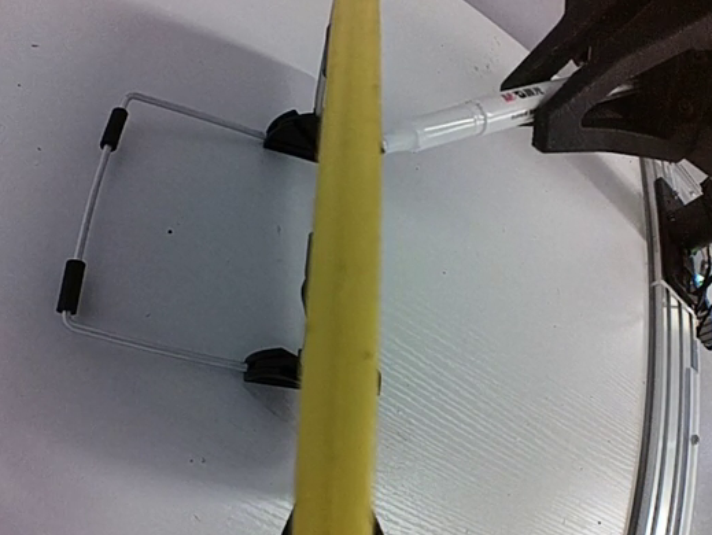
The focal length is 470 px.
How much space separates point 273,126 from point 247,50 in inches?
3.62

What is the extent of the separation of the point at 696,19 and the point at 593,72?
0.139 ft

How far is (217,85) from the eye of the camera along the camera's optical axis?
1.023ft

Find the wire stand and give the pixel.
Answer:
(72, 286)

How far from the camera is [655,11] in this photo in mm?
110

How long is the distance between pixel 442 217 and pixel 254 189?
0.146 m

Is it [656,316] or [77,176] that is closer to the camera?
[77,176]

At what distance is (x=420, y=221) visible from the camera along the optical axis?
0.341 m

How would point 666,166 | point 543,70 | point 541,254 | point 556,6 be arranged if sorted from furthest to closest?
point 666,166 → point 556,6 → point 541,254 → point 543,70

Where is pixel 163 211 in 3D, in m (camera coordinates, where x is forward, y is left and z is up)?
(0.256, 0.112, 0.033)

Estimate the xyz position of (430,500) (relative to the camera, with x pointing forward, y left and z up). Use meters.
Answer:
(0.255, -0.046, -0.139)

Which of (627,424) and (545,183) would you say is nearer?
(627,424)

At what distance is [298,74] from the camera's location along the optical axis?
1.155ft

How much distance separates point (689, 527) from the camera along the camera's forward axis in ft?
1.095

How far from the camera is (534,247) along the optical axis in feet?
1.282

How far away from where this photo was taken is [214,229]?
0.266 metres

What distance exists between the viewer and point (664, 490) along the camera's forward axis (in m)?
0.339

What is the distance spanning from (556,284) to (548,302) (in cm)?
2.5
